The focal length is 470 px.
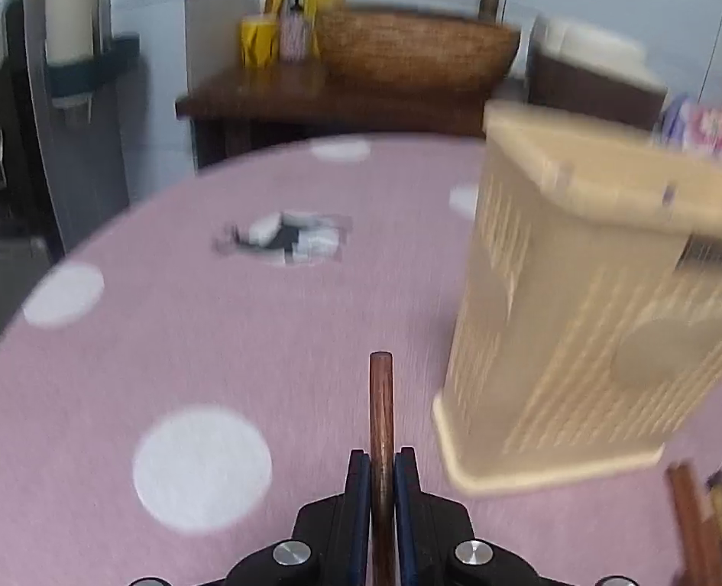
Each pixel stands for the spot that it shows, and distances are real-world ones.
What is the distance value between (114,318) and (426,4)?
1.032 metres

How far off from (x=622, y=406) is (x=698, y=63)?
1278mm

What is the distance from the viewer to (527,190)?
0.127 m

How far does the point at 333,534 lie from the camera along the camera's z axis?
78 millimetres

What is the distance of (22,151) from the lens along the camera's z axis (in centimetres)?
55.8

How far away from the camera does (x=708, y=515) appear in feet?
0.607

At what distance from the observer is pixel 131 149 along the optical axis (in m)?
0.845

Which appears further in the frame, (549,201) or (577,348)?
(577,348)

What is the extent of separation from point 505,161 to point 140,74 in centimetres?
84.6

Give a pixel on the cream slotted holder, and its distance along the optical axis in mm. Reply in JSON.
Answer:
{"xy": [603, 321], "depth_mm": 134}

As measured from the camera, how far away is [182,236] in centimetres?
36.3

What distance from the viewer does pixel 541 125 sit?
16.0 cm

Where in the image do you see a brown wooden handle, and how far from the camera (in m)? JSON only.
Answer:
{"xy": [380, 411], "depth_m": 0.133}

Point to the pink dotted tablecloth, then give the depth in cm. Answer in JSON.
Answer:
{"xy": [197, 367], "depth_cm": 25.6}

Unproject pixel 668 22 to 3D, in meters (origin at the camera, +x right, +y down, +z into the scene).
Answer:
(0.768, -0.728, 0.865)

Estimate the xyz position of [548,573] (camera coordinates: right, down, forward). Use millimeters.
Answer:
(83, 123, 170)

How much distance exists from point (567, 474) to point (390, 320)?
0.471ft

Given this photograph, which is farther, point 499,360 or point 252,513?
point 252,513

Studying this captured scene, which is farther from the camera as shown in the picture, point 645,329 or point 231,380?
point 231,380

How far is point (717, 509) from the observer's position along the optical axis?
18.3 centimetres
